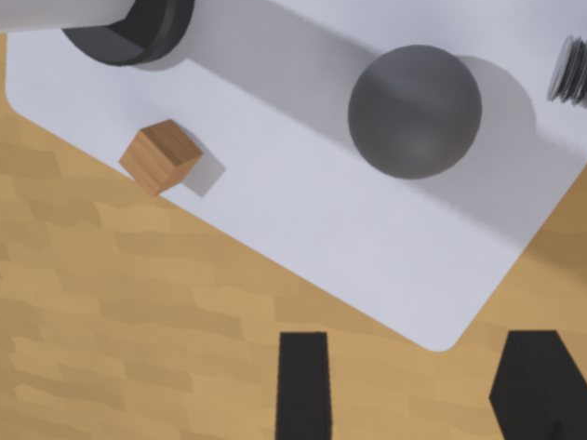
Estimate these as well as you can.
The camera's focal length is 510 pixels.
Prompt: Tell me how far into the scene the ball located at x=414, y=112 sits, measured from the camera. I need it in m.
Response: 0.191

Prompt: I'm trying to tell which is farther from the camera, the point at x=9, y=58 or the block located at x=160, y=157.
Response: point at x=9, y=58

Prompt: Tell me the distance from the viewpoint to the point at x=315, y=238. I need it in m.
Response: 0.296

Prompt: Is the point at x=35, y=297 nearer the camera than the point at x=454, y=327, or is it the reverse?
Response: point at x=454, y=327

